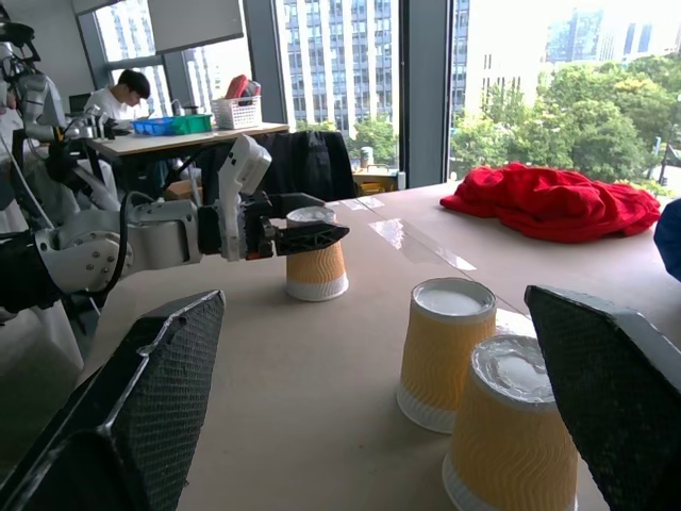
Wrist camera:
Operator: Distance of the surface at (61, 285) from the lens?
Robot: The surface at (61, 285) sits 0.343 meters from the camera.
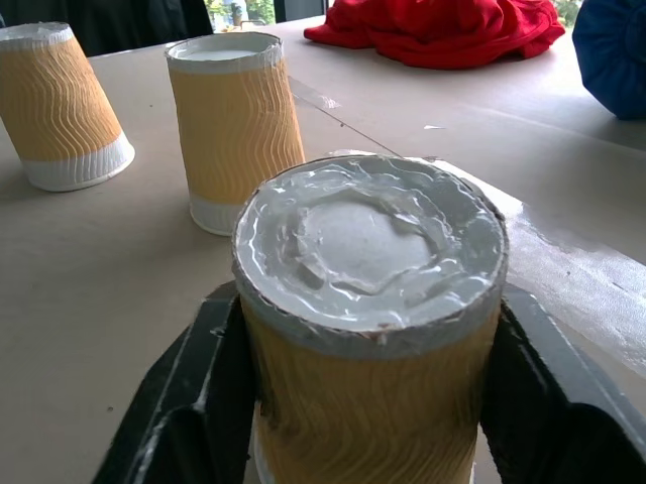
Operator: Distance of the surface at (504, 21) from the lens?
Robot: The surface at (504, 21) sits 0.398 meters from the camera.
